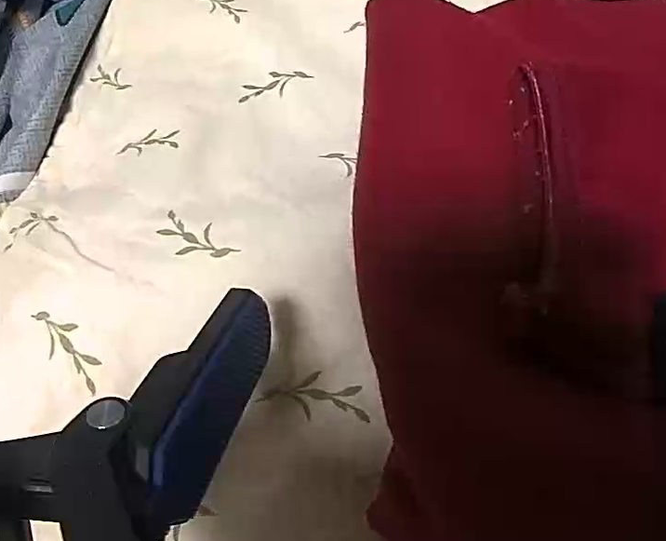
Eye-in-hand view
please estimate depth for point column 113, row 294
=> Roughly 14.3 cm from the viewpoint.
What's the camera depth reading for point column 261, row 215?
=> Roughly 15.3 cm.
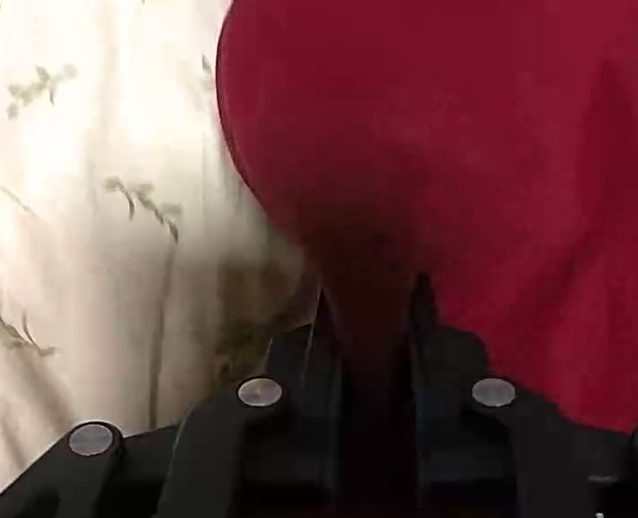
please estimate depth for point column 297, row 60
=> Roughly 15.0 cm from the viewpoint.
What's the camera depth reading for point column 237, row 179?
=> Roughly 16.4 cm.
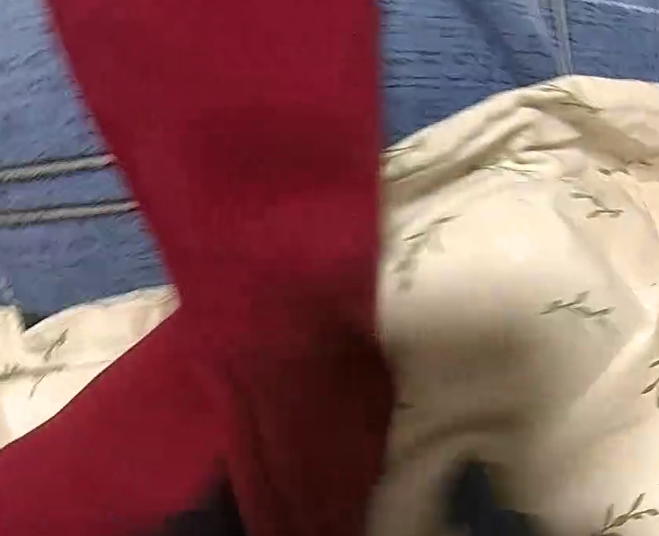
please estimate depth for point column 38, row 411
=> Roughly 12.7 cm from the viewpoint.
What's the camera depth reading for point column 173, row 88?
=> Roughly 9.6 cm.
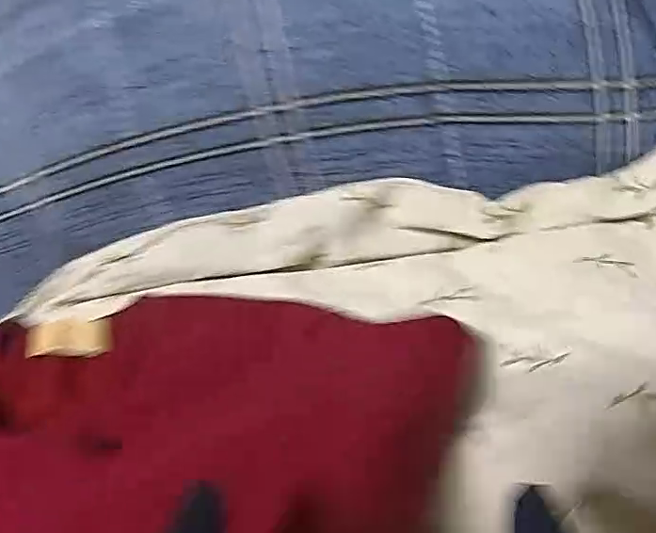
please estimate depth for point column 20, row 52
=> Roughly 28.0 cm from the viewpoint.
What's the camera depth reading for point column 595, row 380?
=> Roughly 17.8 cm.
